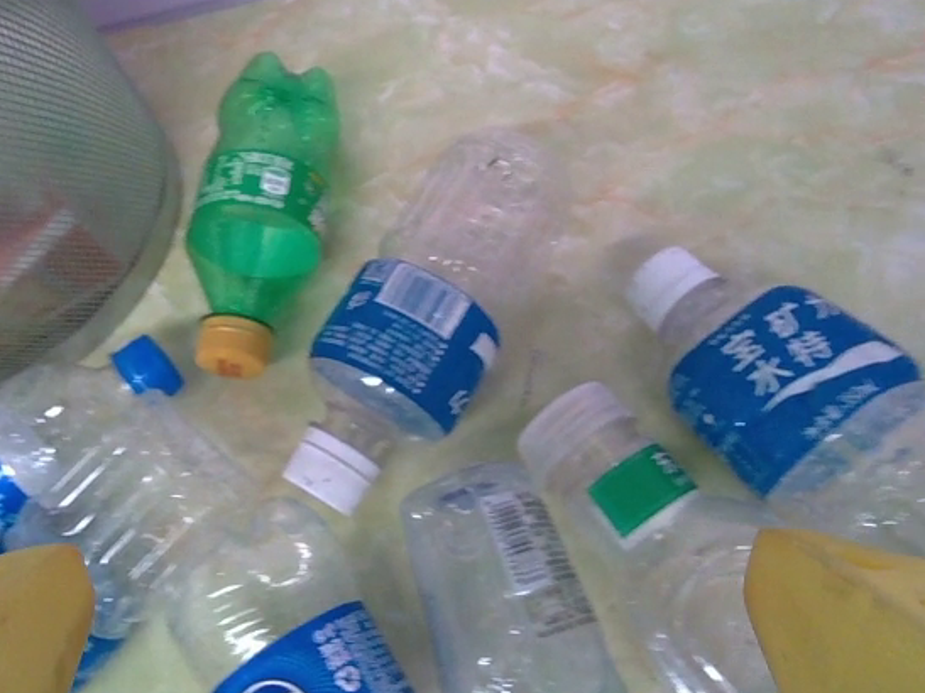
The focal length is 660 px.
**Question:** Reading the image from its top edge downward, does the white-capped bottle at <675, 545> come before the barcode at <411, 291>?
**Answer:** no

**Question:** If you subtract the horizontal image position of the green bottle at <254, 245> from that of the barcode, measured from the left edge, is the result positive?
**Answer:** yes

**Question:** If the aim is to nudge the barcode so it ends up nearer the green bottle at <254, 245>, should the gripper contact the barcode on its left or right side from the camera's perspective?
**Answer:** right

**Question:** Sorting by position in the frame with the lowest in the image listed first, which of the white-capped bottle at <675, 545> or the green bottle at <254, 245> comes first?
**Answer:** the white-capped bottle

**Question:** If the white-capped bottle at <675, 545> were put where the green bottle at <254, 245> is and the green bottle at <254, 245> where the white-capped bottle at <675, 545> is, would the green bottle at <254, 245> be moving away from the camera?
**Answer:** no

